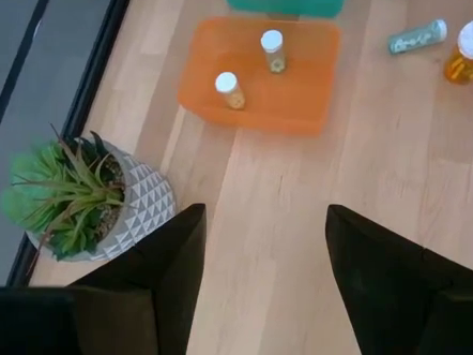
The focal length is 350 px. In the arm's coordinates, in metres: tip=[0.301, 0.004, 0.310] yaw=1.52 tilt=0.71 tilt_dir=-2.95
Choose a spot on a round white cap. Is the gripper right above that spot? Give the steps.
Round white cap: pixel (272, 38)
Spot straight below the gripper: (301, 271)
Offset right in the image ≈ -0.014 m
Offset up in the image ≈ 0.271 m
Image right, in the arm's axes = (cos(yaw), sin(yaw)) = (cos(1.52), sin(1.52)) = (0.051, 0.999)
Image up, in the arm's axes = (-sin(yaw), cos(yaw)) = (-0.999, 0.051)
Move = offset right × image right + offset up × image up = -0.014 × (0.051, 0.999) + 0.271 × (-0.999, 0.051) = (-0.271, 0.000) m
Target = tip + move = (0.301, 0.004) + (-0.271, 0.000) = (0.030, 0.004) m
Distance to move = √((-0.271)² + 0.000²) = 0.271 m
Lined up (within 0.02 m)? 0.271 ≥ 0.02, so no
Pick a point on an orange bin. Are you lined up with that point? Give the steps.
Orange bin: pixel (287, 95)
Spot straight below the gripper: (301, 271)
Offset right in the image ≈ -0.002 m
Offset up in the image ≈ 0.226 m
Image right, in the arm's axes = (cos(yaw), sin(yaw)) = (cos(1.52), sin(1.52)) = (0.051, 0.999)
Image up, in the arm's axes = (-sin(yaw), cos(yaw)) = (-0.999, 0.051)
Move = offset right × image right + offset up × image up = -0.002 × (0.051, 0.999) + 0.226 × (-0.999, 0.051) = (-0.226, 0.010) m
Target = tip + move = (0.301, 0.004) + (-0.226, 0.010) = (0.075, 0.014) m
Distance to move = √((-0.226)² + 0.010²) = 0.226 m
Lined up (within 0.02 m)? 0.226 ≥ 0.02, so no
